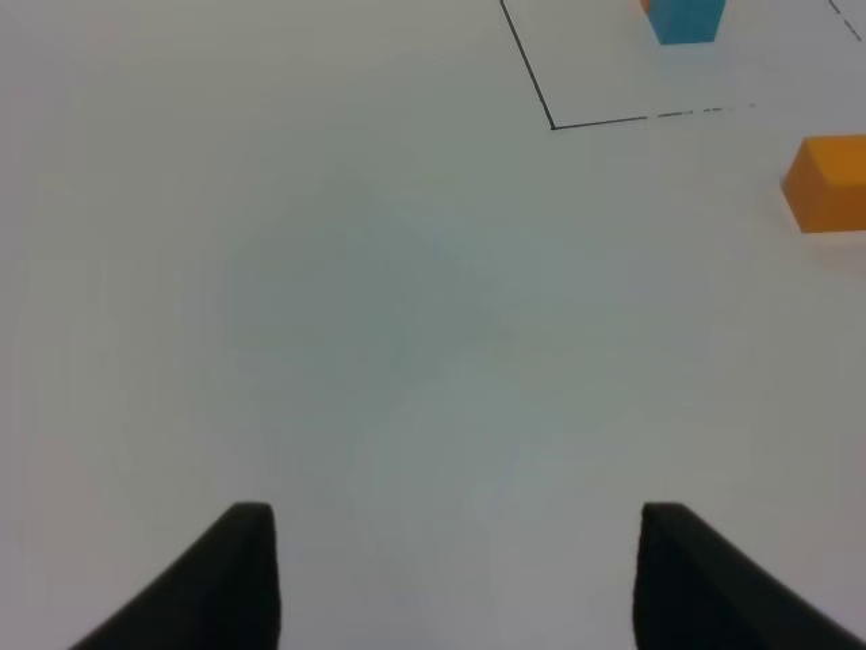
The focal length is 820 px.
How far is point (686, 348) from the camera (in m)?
0.340
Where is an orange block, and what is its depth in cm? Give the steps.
Position in the image: (826, 182)
Edges: (824, 137), (824, 230)
Size in pixels = 230 - 137 = 93 px
Physical size ≈ 4.3 cm
Distance = focal length · physical size / size in pixels = 820 · 4.3 / 93 = 37.9 cm
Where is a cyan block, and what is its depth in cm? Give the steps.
Position in the image: (686, 26)
Edges: (651, 22), (719, 22)
Size in pixels = 719 - 651 = 68 px
Physical size ≈ 3.9 cm
Distance = focal length · physical size / size in pixels = 820 · 3.9 / 68 = 47.0 cm
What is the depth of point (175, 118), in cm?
44.6
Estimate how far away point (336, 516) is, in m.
0.292
